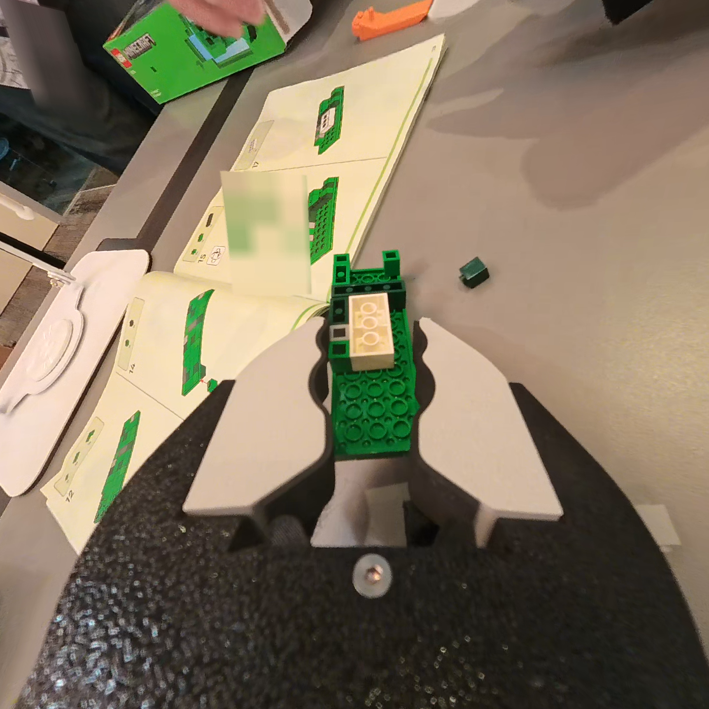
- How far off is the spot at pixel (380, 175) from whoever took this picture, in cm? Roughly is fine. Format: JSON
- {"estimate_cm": 20}
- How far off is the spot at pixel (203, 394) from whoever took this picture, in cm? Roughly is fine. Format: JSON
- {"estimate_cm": 20}
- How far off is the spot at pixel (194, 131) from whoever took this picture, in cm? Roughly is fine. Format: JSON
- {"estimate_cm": 38}
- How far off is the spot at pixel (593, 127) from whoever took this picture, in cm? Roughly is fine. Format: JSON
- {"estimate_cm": 15}
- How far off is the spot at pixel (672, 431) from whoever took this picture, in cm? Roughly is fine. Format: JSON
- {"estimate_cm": 10}
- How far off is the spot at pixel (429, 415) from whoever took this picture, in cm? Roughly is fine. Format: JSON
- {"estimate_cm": 8}
